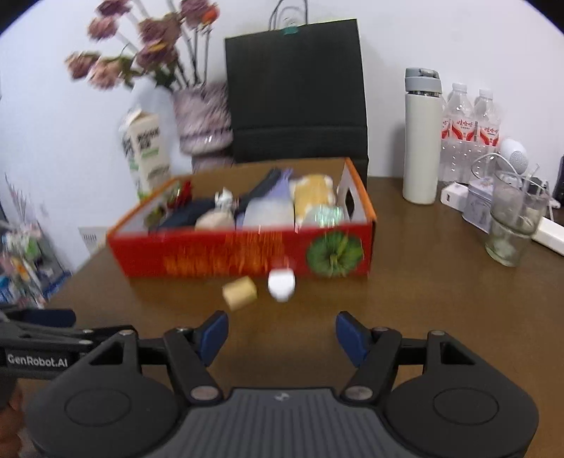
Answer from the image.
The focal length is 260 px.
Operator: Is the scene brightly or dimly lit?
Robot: The scene is brightly and fairly evenly lit.
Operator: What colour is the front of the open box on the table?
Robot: Red with green decoration
Operator: please estimate depth for the black paper bag @ (x=296, y=92)
Robot: The black paper bag @ (x=296, y=92) sits about 393 mm away.
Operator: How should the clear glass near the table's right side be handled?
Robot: Grip it gently and keep it upright
